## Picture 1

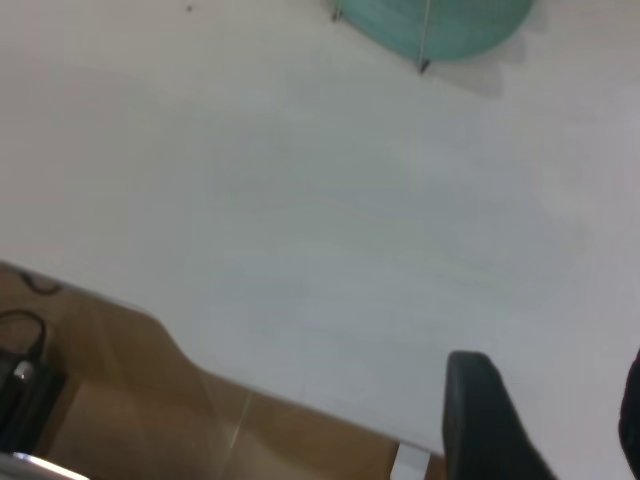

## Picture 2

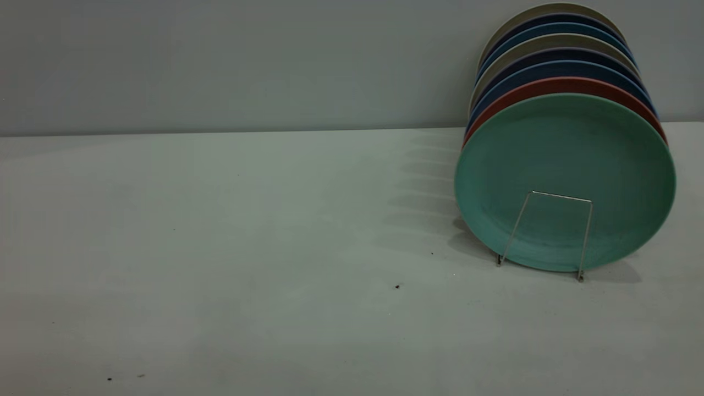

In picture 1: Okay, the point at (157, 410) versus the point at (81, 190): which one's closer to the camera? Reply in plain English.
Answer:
The point at (157, 410) and the point at (81, 190) differ in depth, and the closer of them is the point at (81, 190).
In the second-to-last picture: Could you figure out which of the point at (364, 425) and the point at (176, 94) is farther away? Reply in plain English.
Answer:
Out of the point at (364, 425) and the point at (176, 94), the one further from the camera is the point at (176, 94).
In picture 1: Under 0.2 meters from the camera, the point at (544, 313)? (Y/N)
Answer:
N.
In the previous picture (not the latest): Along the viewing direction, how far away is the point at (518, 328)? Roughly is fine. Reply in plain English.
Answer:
The camera depth at the point at (518, 328) is 0.42 meters.
